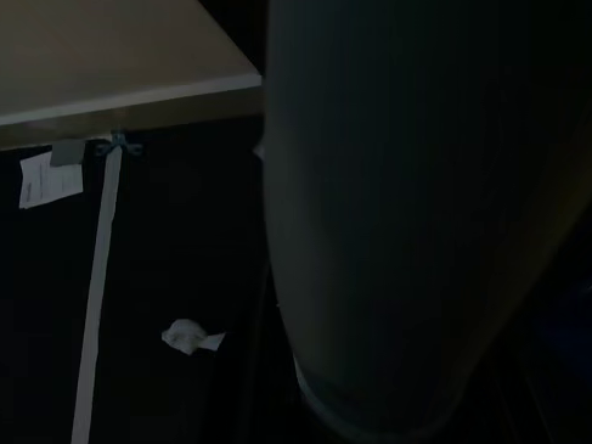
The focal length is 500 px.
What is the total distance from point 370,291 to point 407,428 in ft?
0.08

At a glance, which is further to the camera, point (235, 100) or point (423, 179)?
point (235, 100)

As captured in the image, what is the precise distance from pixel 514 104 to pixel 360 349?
0.04 metres

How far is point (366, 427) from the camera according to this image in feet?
0.23

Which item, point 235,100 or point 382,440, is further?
point 235,100

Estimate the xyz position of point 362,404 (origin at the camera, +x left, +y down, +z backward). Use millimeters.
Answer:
(-9, 24, -67)

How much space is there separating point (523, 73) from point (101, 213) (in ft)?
2.89

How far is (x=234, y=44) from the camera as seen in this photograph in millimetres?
615

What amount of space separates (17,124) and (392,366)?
955 millimetres

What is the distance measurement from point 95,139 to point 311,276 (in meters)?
0.90

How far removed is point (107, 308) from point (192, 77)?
39.2cm

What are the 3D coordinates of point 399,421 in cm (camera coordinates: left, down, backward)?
(-1.4, 2.7, -6.8)

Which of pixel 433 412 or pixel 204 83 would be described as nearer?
pixel 433 412

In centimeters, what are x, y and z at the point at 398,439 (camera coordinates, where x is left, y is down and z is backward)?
(-1.4, 3.0, -7.0)

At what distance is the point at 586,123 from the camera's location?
0.04 m

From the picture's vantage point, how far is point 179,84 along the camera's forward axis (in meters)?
0.73

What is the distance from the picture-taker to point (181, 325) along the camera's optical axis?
750mm

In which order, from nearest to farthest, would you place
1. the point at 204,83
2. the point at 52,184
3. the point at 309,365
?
the point at 309,365
the point at 204,83
the point at 52,184

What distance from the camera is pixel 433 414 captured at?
6.8 cm

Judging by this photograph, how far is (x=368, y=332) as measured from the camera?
0.06 meters

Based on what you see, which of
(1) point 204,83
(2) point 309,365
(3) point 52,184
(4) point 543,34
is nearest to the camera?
(4) point 543,34

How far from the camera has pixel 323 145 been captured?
0.05 meters

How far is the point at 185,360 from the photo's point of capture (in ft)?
2.46
